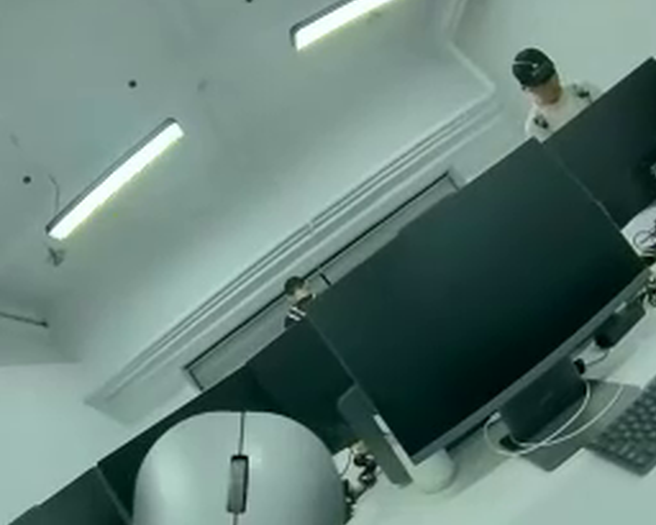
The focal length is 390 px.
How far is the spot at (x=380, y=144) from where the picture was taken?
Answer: 4.00m
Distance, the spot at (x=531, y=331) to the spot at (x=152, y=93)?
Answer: 3.16m
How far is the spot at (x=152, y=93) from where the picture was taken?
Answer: 2.84m
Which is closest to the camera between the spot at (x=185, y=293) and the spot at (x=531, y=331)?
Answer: The spot at (x=531, y=331)
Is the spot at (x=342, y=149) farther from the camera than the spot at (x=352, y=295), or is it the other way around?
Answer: The spot at (x=342, y=149)
